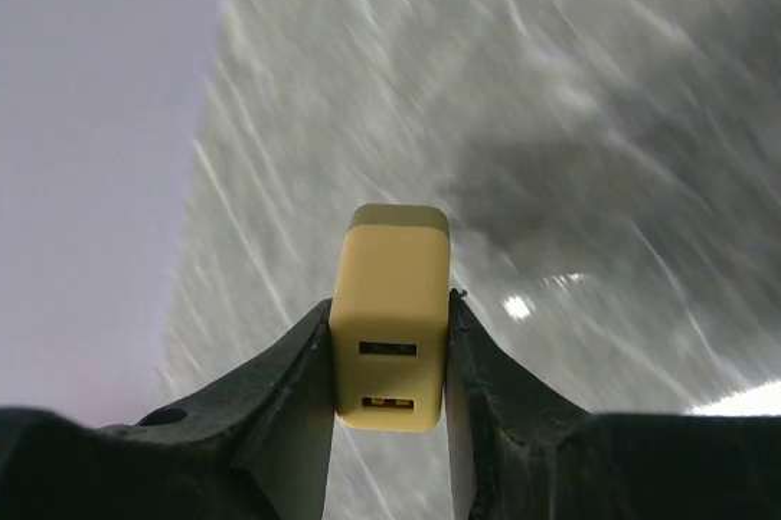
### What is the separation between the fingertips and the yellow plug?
2.5 cm

